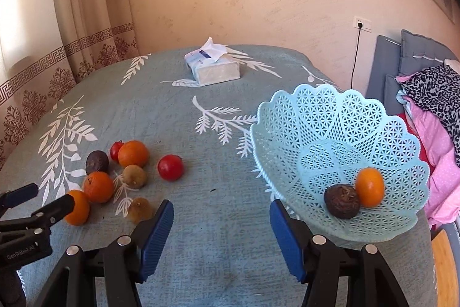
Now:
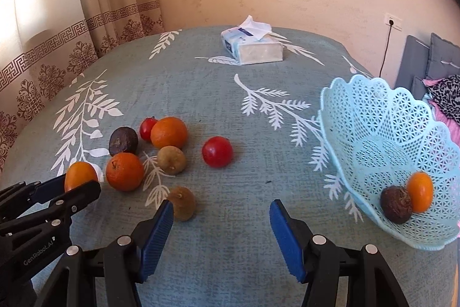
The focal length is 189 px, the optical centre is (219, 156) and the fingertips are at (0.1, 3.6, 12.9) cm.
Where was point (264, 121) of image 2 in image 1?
[214, 137]
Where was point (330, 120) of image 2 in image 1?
[270, 131]
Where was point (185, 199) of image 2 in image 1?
[142, 207]
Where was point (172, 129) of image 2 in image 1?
[134, 150]
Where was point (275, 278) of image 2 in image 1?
[218, 270]
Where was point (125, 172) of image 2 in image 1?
[99, 187]
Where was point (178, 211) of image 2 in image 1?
[137, 217]
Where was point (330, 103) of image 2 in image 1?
[270, 115]
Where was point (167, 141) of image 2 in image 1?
[130, 161]
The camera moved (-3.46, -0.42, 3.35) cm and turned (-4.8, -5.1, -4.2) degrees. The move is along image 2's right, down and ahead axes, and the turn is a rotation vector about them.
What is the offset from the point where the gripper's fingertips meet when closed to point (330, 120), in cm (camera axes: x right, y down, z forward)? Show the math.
Match in image 1: (270, 131)
Lens distortion: too large to triangulate
Estimated depth ≈ 16.5 cm
Right of the camera ≈ 11.2 cm
Down from the camera ≈ -3.6 cm
From the fingertips = (right, down, depth) - fingertips = (11.2, -3.6, 16.5) - (0.1, 3.6, 12.9) = (11.1, -7.2, 3.6) cm
Between the fingers? no
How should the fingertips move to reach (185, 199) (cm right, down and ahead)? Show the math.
Match in image 1: (142, 207)
Lens distortion: too large to triangulate
Estimated depth ≈ 14.1 cm
Right of the camera = (x - centre x) × depth / focal length = (185 - 219) × 14.1 / 189 = -2.5 cm
Down from the camera = (y - centre y) × depth / focal length = (199 - 156) × 14.1 / 189 = 3.2 cm
From the fingertips = (right, down, depth) - fingertips = (-2.5, 3.2, 14.1) - (0.1, 3.6, 12.9) = (-2.6, -0.4, 1.2) cm
Between the fingers? maybe
